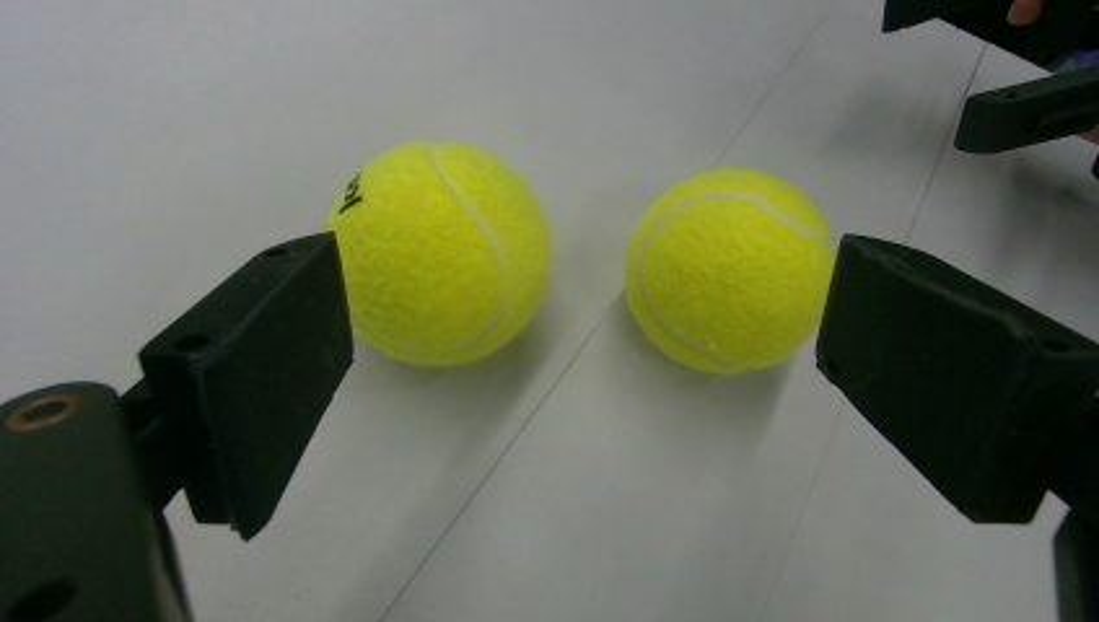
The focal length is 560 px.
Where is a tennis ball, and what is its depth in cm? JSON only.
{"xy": [436, 221], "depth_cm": 14.1}
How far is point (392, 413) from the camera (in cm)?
17.7
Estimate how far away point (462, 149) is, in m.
0.157
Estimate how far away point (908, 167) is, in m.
0.290
